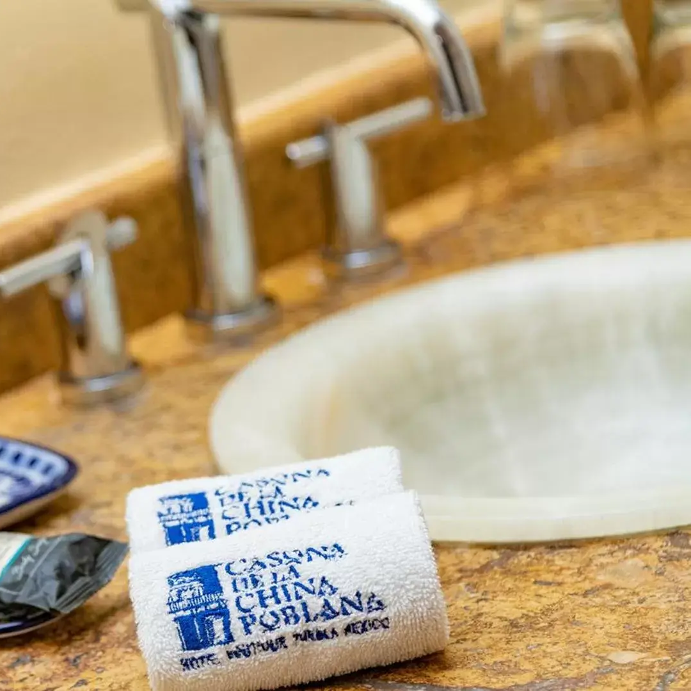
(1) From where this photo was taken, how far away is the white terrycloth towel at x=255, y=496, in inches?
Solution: Maybe 36.4 inches.
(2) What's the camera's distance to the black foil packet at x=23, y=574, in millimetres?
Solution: Its depth is about 962 millimetres.
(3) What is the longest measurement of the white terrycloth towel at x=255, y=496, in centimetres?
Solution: About 10.6 centimetres.
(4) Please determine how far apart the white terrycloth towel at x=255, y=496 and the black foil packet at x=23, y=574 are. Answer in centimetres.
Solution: 10.3 centimetres or so.
